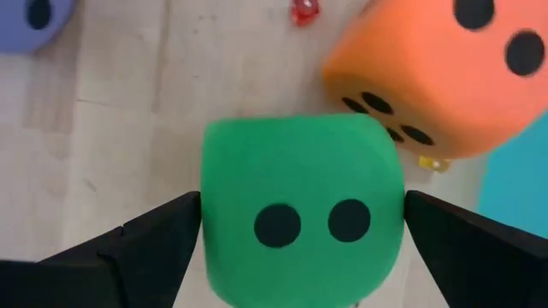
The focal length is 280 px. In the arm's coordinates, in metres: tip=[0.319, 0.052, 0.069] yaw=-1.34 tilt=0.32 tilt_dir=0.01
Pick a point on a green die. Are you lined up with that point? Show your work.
Green die: at (299, 218)
Where the gripper would land: (302, 204)
Gap right in the image: about -0.004 m
Gap up in the image: about 0.000 m
Image right, in the arm's axes = (cos(yaw), sin(yaw)) = (cos(-1.34), sin(-1.34)) = (0.229, -0.973)
Image up, in the arm's axes = (-sin(yaw), cos(yaw)) = (0.973, 0.229)
Move = gap right * image right + gap up * image up = -0.004 * (0.229, -0.973) + 0.000 * (0.973, 0.229) = (-0.001, 0.004) m
Goal = tip + move = (0.319, 0.052) + (-0.001, 0.004) = (0.318, 0.056) m
Length of the move = sqrt((-0.001)^2 + 0.004^2) = 0.004 m
Lined up (within 0.02 m)? 0.004 < 0.02, so yes
